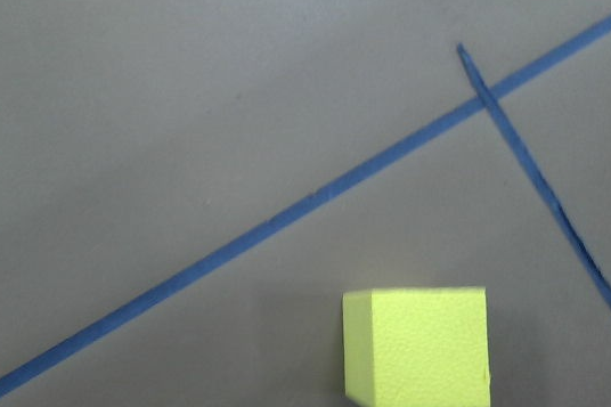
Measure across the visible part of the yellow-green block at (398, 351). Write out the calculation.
Real span ≈ 8.0 cm
Endpoints: (344, 353), (486, 350)
Span in the image = √((486 − 344)² + (353 − 350)²) = 142 px
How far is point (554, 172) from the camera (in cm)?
34.5
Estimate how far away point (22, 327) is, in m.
0.311
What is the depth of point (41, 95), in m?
0.323
